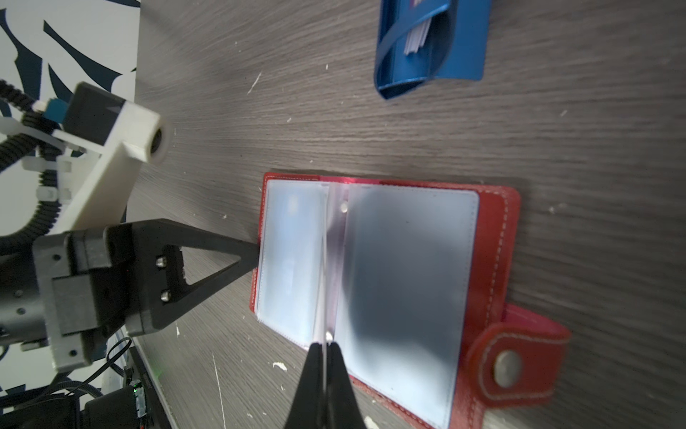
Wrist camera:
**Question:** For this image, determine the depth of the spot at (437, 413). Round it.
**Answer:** roughly 0.10 m

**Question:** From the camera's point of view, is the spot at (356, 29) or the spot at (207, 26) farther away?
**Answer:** the spot at (207, 26)

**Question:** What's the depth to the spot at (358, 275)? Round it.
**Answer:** roughly 0.12 m

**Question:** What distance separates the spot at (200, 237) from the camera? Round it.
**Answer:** roughly 0.16 m

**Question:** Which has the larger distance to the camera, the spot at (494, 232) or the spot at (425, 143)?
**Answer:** the spot at (425, 143)

